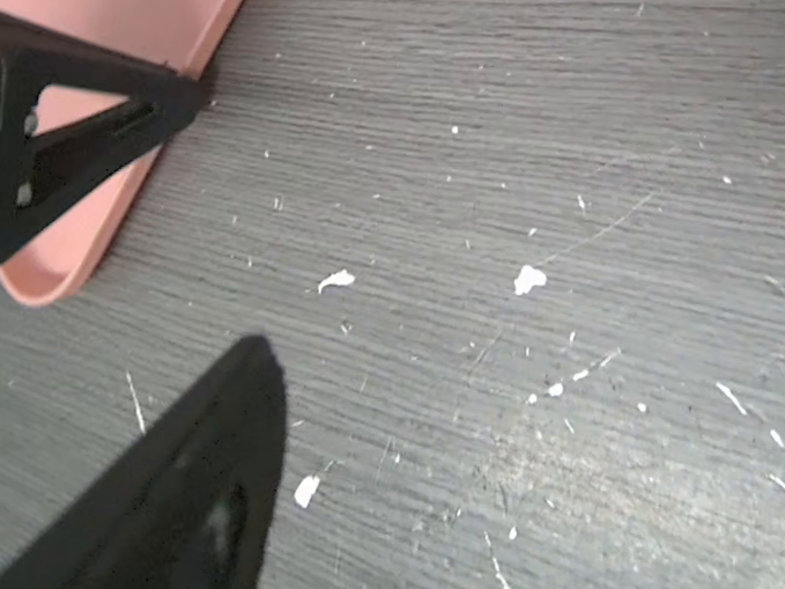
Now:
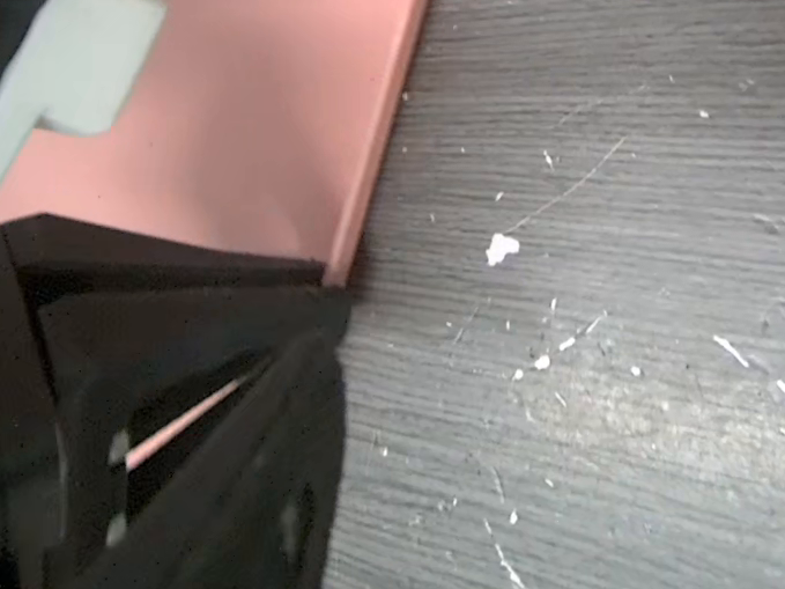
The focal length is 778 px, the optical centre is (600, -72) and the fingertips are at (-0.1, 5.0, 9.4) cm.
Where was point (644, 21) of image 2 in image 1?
[681, 90]
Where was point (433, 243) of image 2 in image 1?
[466, 267]
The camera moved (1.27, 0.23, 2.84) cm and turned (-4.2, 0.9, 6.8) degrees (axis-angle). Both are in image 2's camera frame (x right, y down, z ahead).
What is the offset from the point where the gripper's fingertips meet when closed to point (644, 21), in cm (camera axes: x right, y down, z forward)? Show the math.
In image 1: (681, 90)
Lens distortion: small
Without the rotation = (681, 90) rotated by (4.2, -0.9, -6.8) degrees = (683, 21)
Shift in x = 683 - 644 = 39 px
Pixels from centre = 683 - 600 = 83 px
Depth = (focal length * move right - pixels from centre * move ahead) / shift = (778 * 1.27 - 83 * 2.84) / 39 = (988.06 - 235.72) / 39 = 752.34 / 39 = 19.3 cm
Right of the camera: about 1.1 cm
Down from the camera: about 2.1 cm
From the fingertips = (right, down, depth) - fingertips = (1.1, 2.1, 19.3) - (-0.1, 5.0, 9.4) = (1.2, -2.9, 9.9) cm
Between the fingers? no
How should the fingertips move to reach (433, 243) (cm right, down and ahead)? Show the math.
In image 1: (466, 267)
Lens distortion: small
Without the rotation = (466, 267) rotated by (4.2, -0.9, -6.8) degrees = (494, 216)
Shift in x = 494 - 433 = 61 px
Pixels from centre = 494 - 600 = -106 px
Depth = (focal length * move right - pixels from centre * move ahead) / shift = (778 * 1.27 - (-106) * 2.84) / 61 = (988.06 - (-301.04)) / 61 = 1289.1 / 61 = 21.1 cm
Right of the camera: about -4.5 cm
Down from the camera: about 8.0 cm
From the fingertips = (right, down, depth) - fingertips = (-4.5, 8.0, 21.1) - (-0.1, 5.0, 9.4) = (-4.4, 3.0, 11.7) cm
Between the fingers? no
